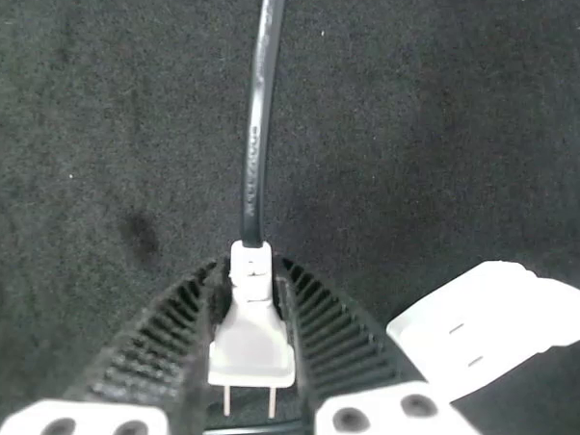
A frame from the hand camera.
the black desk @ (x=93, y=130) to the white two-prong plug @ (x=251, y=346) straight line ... 10.0 cm
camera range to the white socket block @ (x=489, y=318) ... 14.9 cm
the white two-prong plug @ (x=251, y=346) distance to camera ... 11.9 cm
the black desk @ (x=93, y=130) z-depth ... 16.0 cm
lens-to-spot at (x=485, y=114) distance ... 16.0 cm
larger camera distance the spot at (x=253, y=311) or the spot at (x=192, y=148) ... The spot at (x=192, y=148)
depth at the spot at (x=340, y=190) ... 15.9 cm
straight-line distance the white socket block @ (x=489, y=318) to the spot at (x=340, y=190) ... 6.6 cm
